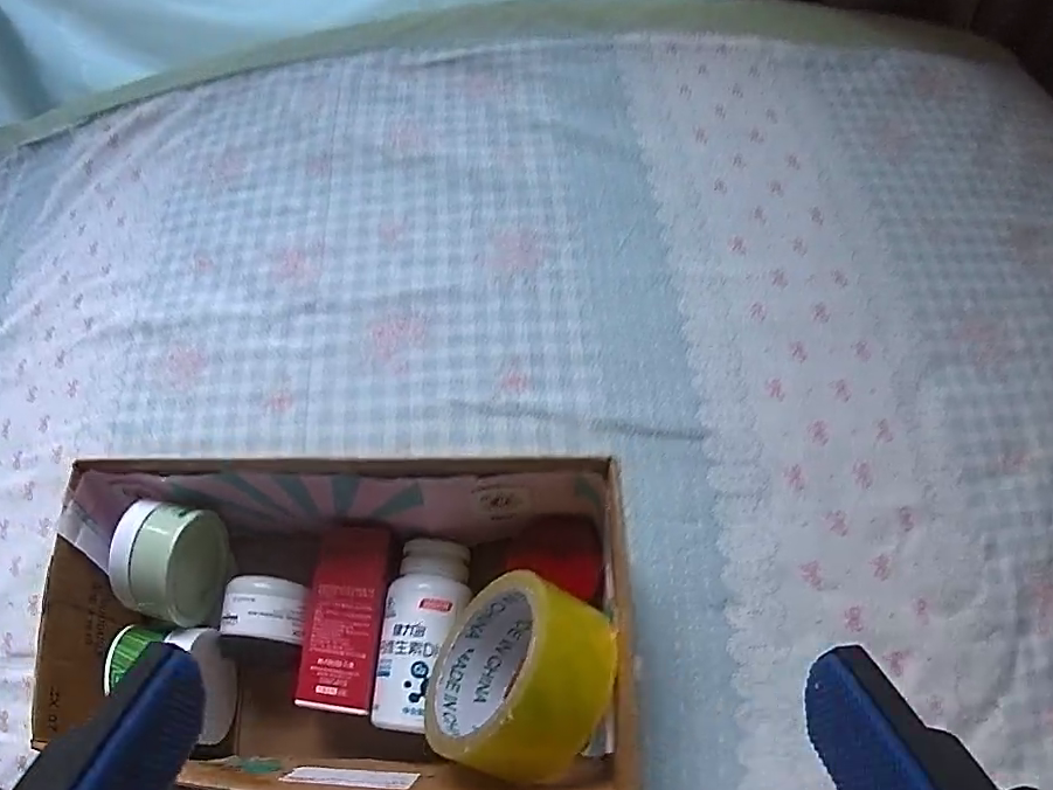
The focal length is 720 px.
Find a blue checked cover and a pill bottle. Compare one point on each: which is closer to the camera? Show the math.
Blue checked cover: pixel (884, 369), depth ≈ 43.9 cm
Pill bottle: pixel (429, 590), depth ≈ 37.3 cm
Depths: 37.3 < 43.9
Answer: pill bottle
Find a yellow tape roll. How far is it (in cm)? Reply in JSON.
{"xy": [520, 685], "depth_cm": 28.4}
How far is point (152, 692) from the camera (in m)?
0.095
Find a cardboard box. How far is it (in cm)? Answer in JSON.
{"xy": [286, 781], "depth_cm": 30.3}
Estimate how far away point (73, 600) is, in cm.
35.4
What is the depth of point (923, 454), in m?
0.413
